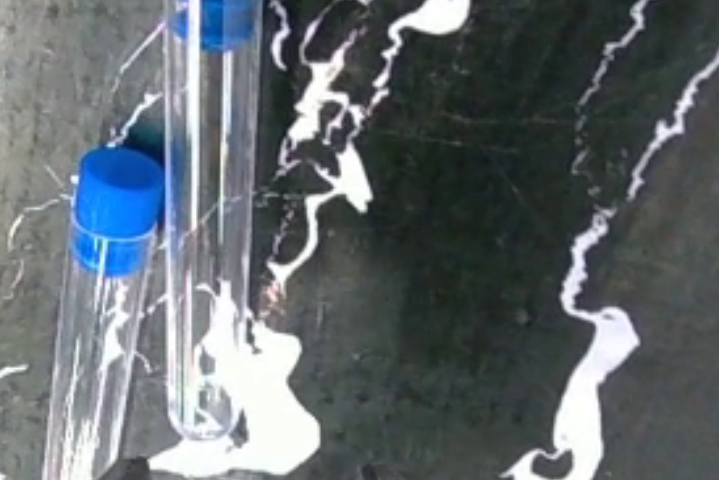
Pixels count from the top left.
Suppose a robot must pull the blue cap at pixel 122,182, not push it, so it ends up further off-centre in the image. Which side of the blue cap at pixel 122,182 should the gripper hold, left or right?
left
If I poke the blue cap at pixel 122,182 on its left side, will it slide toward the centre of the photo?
yes
